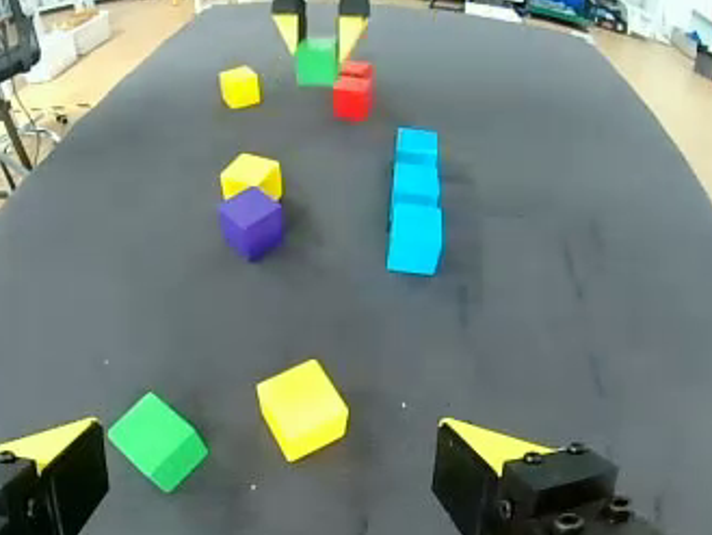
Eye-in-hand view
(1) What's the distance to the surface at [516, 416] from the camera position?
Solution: 22.0 cm
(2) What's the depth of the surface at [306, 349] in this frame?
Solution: 24.2 cm
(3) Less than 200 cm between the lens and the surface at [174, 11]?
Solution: Nope
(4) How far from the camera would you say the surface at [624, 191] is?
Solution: 36.1 cm
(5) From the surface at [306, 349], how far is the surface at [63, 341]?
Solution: 14.7 cm
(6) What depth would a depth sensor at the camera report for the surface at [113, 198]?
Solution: 32.3 cm
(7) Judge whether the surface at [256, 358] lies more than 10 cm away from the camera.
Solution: Yep
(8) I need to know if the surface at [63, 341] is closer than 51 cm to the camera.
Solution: Yep
